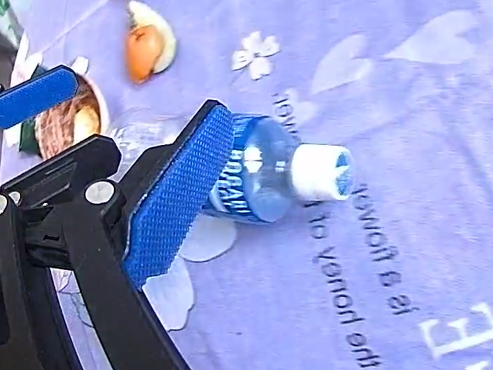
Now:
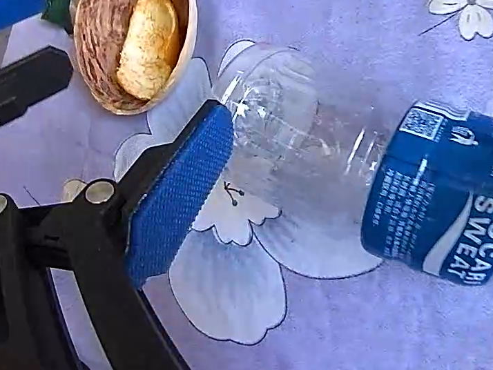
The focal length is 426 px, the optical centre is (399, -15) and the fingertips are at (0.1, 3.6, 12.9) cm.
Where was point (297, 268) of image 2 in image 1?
[193, 258]
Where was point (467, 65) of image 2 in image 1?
[257, 95]
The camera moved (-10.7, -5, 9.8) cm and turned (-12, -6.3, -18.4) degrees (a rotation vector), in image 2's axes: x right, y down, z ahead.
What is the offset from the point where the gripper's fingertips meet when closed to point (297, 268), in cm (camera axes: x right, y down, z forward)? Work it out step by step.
In image 1: (193, 258)
Lens distortion: significant, but it mostly cancels in the depth
Without the rotation = (193, 258) rotated by (12, 6.3, 18.4) degrees = (210, 78)
Shift in y = 78 - 268 = -190 px
Pixels from centre = 78 - (-15) = 93 px
Depth = (focal length · move down - pixels from centre · move ahead) / shift = (426 · (-5) - 93 · 9.8) / (-190) = (-2130 - 911.4) / (-190) = -3041.4 / (-190) = 16.0 cm
Right of the camera ≈ -4.7 cm
Down from the camera ≈ 13.1 cm
From the fingertips = (right, down, depth) - fingertips = (-4.7, 13.1, 16.0) - (0.1, 3.6, 12.9) = (-4.8, 9.5, 3.1) cm
Between the fingers? no
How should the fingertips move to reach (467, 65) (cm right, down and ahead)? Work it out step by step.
In image 1: (257, 95)
Lens distortion: too large to triangulate
Estimated depth ≈ 19.3 cm
Right of the camera = (x - centre x) · depth / focal length = (467 - 399) · 19.3 / 426 = 3.1 cm
Down from the camera = (y - centre y) · depth / focal length = (65 - (-15)) · 19.3 / 426 = 3.6 cm
From the fingertips = (right, down, depth) - fingertips = (3.1, 3.6, 19.3) - (0.1, 3.6, 12.9) = (3.0, 0.0, 6.4) cm
Between the fingers? no
